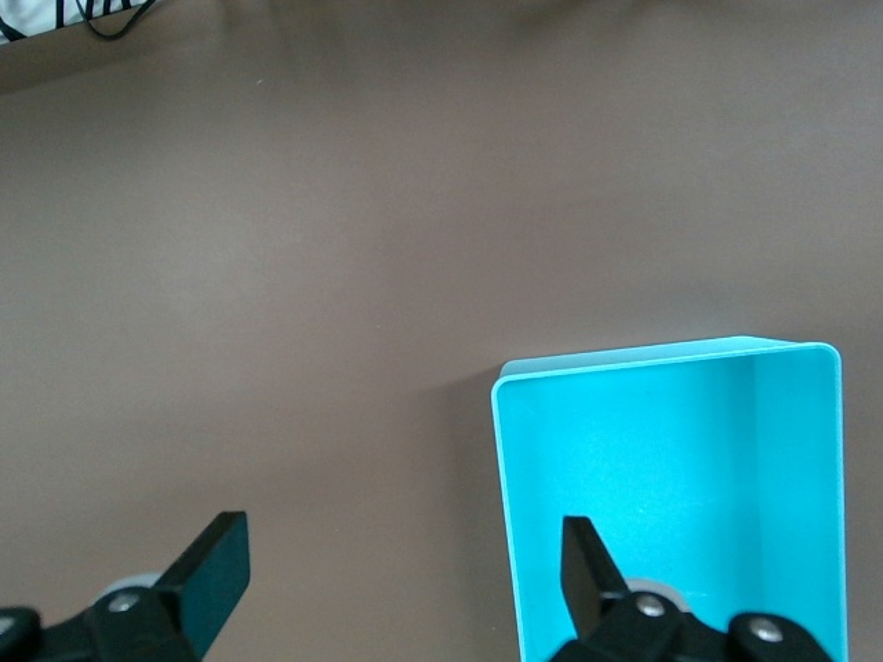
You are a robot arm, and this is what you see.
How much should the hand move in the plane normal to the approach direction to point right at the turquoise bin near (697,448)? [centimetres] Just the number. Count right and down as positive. (23.6, 7.7)
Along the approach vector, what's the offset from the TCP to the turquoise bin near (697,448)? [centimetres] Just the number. 29.4
